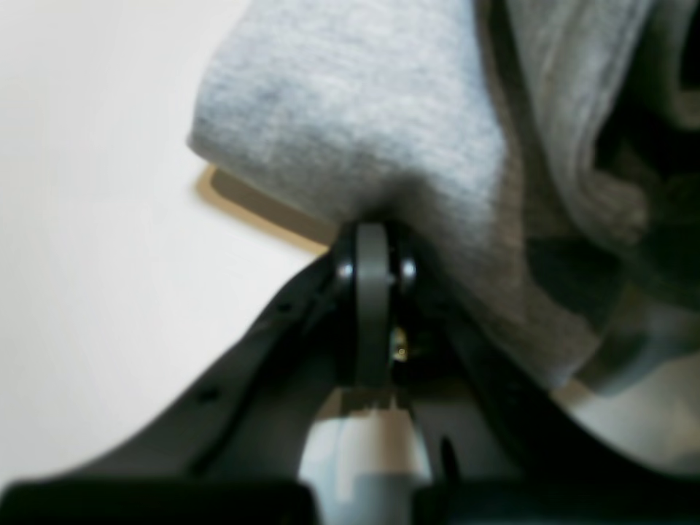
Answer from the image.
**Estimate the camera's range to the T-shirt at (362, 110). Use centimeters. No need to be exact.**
About 10 cm.

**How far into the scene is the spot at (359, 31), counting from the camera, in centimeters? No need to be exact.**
About 11 cm.

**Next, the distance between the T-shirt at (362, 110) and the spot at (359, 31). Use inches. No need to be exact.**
About 1 in.

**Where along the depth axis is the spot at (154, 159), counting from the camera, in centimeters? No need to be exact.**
About 13 cm.

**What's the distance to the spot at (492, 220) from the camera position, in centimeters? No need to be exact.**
About 10 cm.

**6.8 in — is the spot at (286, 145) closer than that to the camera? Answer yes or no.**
Yes.

